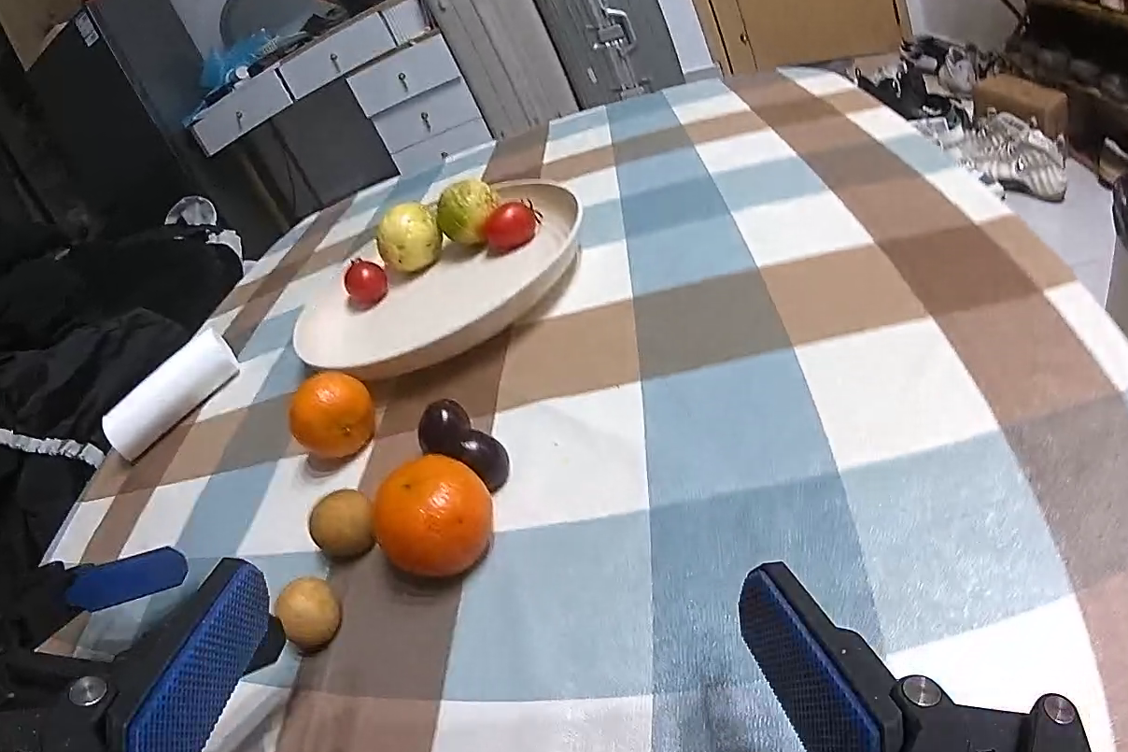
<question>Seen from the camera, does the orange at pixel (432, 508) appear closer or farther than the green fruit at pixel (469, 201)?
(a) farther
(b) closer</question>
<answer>b</answer>
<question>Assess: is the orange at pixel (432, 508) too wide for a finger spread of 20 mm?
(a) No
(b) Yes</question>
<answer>b</answer>
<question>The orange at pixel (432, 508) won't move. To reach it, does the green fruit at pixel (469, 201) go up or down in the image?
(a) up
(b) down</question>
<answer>b</answer>
